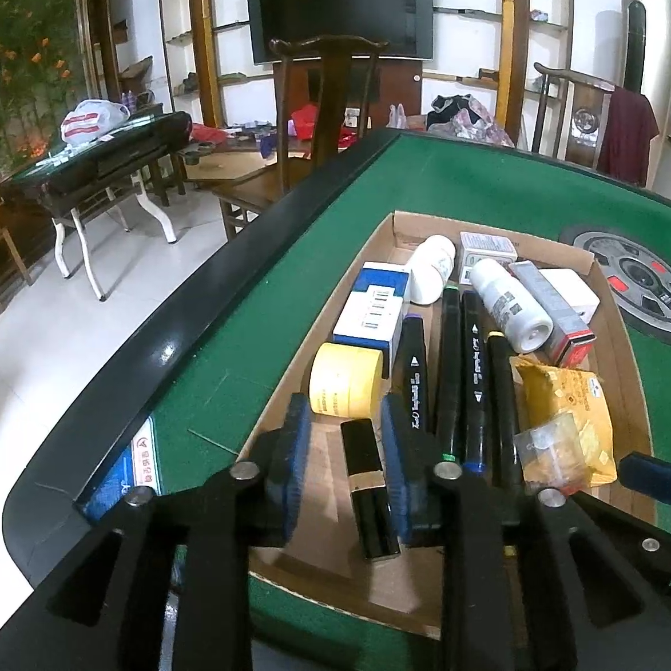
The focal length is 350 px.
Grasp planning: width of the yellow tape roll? 3.6cm
